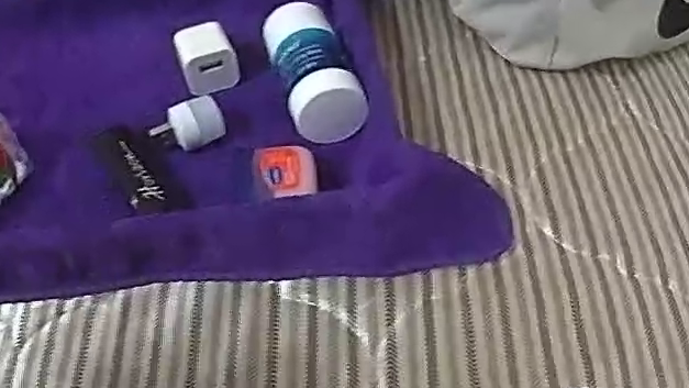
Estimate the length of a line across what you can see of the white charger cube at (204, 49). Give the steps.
True size ≈ 3.9 cm
Opposite edges: (196, 24), (218, 91)
Size in pixels = √((218 - 196)² + (91 - 24)²) = 71 px
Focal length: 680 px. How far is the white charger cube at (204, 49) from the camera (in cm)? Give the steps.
Depth = focal length × true size / size in pixels = 680 × 3.9 / 71 = 37.4 cm
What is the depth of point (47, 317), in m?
0.286
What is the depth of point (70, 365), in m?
0.269
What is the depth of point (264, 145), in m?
0.332
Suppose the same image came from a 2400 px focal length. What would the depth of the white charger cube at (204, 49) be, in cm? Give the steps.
Depth = focal length × true size / size in pixels = 2400 × 3.9 / 71 = 131.8 cm
